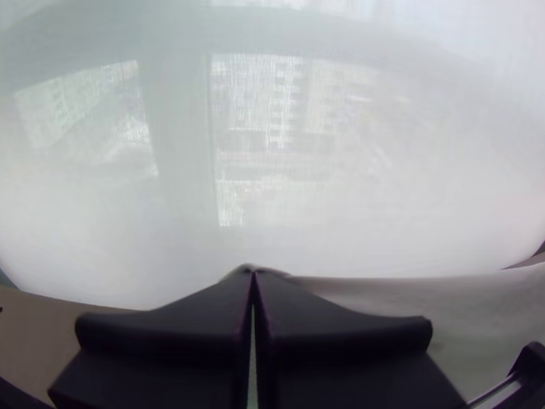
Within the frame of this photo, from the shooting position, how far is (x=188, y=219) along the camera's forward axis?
36.7 centimetres

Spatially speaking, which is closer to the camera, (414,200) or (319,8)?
(319,8)

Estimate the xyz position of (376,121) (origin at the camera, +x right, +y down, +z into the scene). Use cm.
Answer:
(14.3, -11.2, 32.4)

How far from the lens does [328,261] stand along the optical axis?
0.42 meters

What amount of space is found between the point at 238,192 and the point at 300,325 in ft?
1.04

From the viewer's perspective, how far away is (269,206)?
1.231ft

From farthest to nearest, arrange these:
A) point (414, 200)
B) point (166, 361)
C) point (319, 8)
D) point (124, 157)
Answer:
point (414, 200)
point (124, 157)
point (319, 8)
point (166, 361)

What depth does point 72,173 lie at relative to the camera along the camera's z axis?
288 millimetres

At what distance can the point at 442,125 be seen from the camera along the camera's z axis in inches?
13.14

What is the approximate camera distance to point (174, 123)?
11.25 inches

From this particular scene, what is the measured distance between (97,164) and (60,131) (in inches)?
2.92

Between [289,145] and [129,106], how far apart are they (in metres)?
0.20

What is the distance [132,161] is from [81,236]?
0.18m

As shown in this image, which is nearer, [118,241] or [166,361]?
[166,361]

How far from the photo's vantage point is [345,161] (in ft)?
1.16

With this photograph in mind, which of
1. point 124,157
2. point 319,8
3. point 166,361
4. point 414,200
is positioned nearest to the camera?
point 166,361

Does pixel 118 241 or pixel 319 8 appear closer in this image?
pixel 319 8

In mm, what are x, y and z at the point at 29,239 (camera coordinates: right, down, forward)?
(-426, 61, 309)

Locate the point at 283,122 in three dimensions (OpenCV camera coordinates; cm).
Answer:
(1.4, -10.0, 30.8)

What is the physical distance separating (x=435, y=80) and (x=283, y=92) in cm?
22.8

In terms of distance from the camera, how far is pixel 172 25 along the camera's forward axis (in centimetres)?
21.3

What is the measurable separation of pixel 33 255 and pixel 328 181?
0.51 meters

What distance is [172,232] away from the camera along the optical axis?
36.9 centimetres
